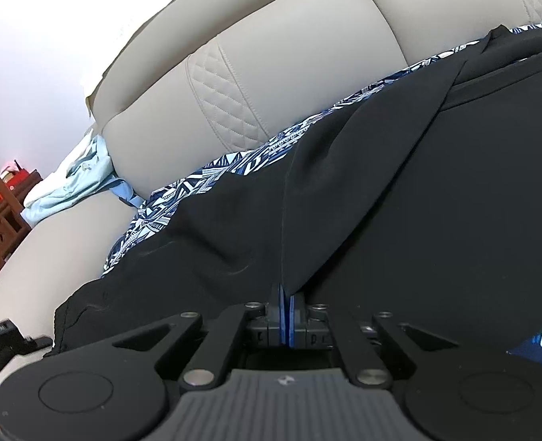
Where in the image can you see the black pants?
(429, 188)

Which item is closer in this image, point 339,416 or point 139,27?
point 339,416

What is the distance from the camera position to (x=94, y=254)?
51.4 centimetres

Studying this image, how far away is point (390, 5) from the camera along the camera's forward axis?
0.406 metres

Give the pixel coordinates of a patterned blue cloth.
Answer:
(214, 175)

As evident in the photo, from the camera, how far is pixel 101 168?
0.652 meters

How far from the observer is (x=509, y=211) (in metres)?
0.115

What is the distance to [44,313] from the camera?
38.2cm

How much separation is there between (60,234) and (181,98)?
1.259ft

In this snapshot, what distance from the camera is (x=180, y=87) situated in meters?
0.542

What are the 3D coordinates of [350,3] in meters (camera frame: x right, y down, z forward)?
(0.139, -0.394, 0.421)

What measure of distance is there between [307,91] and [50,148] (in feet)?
4.097

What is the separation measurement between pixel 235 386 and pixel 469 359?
0.179ft

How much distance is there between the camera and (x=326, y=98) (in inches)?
19.39

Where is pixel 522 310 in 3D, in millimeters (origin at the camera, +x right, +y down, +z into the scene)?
(116, 42, 96)

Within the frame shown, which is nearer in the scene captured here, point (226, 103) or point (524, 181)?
point (524, 181)

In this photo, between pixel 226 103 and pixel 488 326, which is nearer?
pixel 488 326

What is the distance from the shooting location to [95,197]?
61.8 cm

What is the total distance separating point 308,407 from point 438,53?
22.77 inches

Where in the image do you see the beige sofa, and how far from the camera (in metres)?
(162, 136), 0.593 metres
